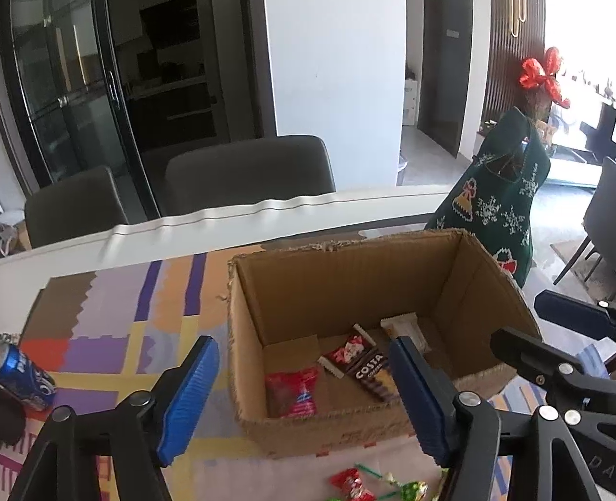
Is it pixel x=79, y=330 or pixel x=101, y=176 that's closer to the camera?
Pixel x=79, y=330.
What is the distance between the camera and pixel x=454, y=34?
About 2.339 meters.
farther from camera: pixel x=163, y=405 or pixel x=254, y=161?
Pixel x=254, y=161.
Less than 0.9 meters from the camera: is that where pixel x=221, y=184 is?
Yes.
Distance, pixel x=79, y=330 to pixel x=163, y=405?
About 0.450 meters.
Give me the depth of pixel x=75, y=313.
About 0.396 meters.
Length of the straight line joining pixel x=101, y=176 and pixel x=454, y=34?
About 3.545 meters.
